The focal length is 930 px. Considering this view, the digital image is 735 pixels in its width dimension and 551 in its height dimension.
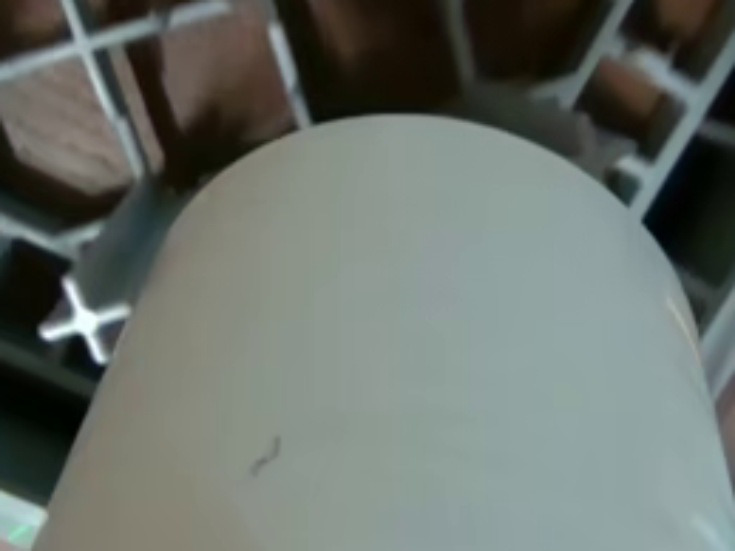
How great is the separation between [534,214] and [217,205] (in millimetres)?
35

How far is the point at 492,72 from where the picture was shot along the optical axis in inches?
8.18

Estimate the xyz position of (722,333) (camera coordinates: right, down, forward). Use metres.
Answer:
(0.065, 0.011, 0.166)

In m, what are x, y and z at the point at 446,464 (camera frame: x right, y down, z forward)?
(0.006, 0.015, 0.071)

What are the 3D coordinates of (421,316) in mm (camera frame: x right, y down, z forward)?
(5, 4, 82)

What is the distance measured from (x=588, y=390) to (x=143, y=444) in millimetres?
39

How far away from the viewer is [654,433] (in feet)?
0.270

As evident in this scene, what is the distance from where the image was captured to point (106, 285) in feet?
0.433

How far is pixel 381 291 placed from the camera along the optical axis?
0.276ft

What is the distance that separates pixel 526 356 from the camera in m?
0.081

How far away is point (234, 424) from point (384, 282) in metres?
0.019

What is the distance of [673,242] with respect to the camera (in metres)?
0.206

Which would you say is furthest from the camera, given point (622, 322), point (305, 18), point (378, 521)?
point (305, 18)

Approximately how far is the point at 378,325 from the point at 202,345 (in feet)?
0.055

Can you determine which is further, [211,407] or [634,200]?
[634,200]

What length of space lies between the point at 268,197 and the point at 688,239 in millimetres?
129

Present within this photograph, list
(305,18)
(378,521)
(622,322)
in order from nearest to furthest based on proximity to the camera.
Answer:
1. (378,521)
2. (622,322)
3. (305,18)

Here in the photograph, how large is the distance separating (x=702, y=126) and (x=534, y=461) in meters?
0.155

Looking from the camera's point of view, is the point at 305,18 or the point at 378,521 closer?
the point at 378,521

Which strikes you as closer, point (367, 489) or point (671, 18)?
point (367, 489)

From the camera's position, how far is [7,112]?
205mm

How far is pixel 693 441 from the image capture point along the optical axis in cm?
8.7

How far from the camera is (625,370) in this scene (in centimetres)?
8.5
